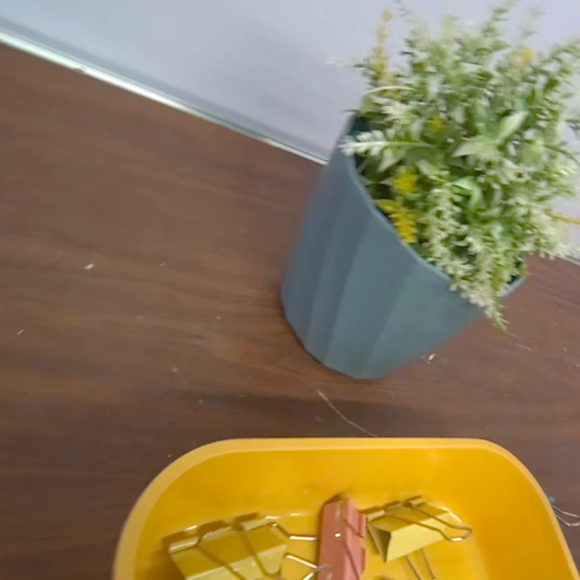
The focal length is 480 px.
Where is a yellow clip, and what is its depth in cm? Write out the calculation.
Location: (223, 554)
Endpoints: (178, 569), (287, 536)
Size in pixels = sqrt((287 - 178)^2 + (569 - 536)^2) = 114 px
Real size ≈ 5.3 cm
Depth = focal length * real size / size in pixels = 480 * 5.3 / 114 = 22.3 cm
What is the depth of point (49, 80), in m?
0.33
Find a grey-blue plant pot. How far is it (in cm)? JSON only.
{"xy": [370, 305], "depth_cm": 27.7}
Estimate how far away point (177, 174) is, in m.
0.35
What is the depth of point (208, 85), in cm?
40.5
